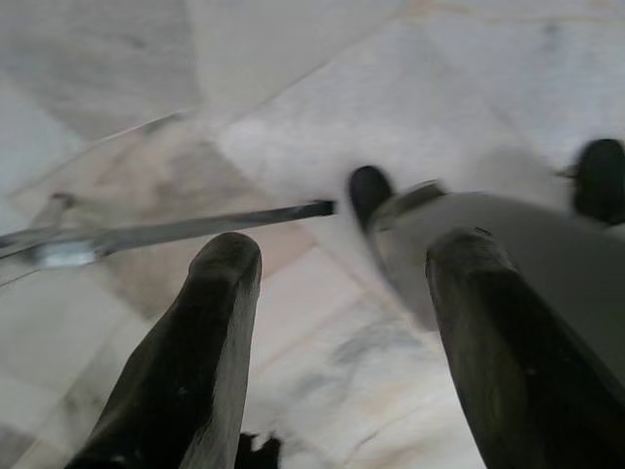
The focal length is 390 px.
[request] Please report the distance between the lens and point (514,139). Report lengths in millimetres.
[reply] 565
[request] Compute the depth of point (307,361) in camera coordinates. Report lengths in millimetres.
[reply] 651
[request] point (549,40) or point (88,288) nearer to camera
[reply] point (549,40)
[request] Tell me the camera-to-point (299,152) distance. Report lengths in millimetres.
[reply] 588
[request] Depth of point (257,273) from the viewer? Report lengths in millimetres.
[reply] 103
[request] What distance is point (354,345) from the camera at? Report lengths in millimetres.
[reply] 640
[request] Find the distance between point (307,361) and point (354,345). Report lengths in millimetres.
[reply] 84
